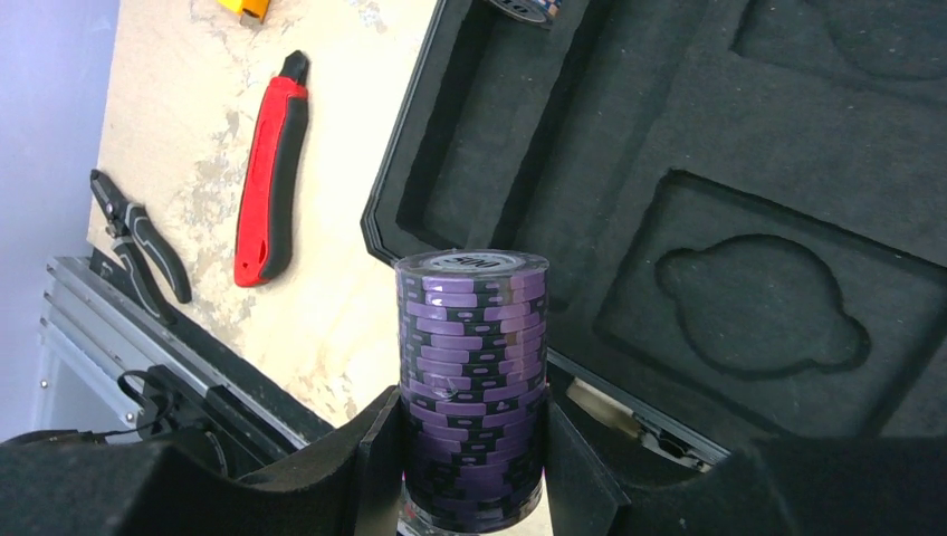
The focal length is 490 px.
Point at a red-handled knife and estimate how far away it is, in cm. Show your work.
Location: (265, 222)
Edges: (259, 284), (286, 59)
Size in pixels = √((286 - 259)² + (284 - 59)²) = 227 px
Physical size ≈ 15.1 cm
Distance = focal length × physical size / size in pixels = 490 × 15.1 / 227 = 32.6 cm
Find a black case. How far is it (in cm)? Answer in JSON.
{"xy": [685, 144], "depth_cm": 16.6}
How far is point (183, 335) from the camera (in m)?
0.410
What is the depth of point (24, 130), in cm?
42.1
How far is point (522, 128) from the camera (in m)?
0.194
